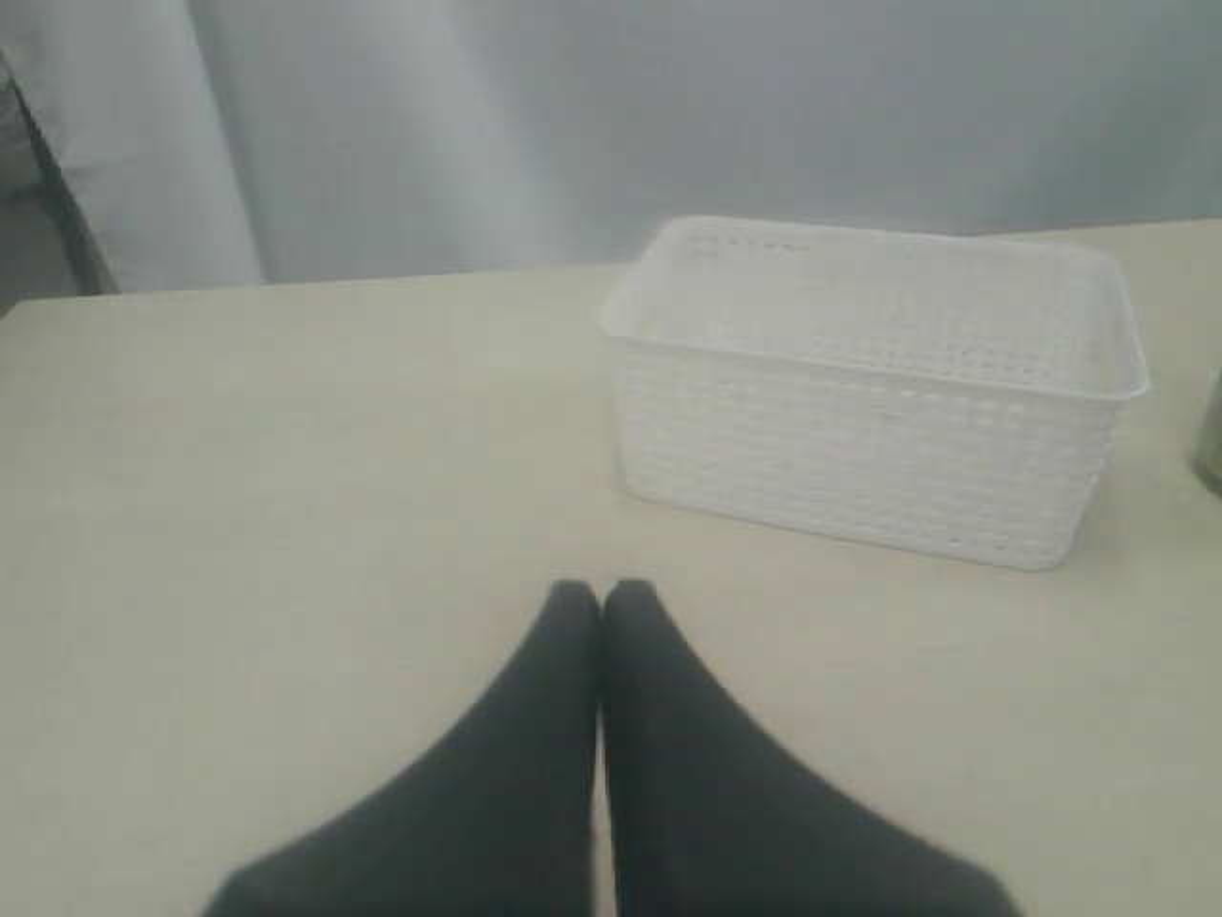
> I'd like the distance from the camera to the grey-white curtain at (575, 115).
(1) 68.0 cm (2) 41.9 cm (3) 110.4 cm (4) 179.3 cm
(1)
> Could you tell me the width of the white basket?
(1) 19.0 cm (2) 30.3 cm
(1)
> Find the distance between the white basket and the camera.
(1) 18.1 cm (2) 133.5 cm (3) 68.6 cm (4) 35.3 cm
(4)
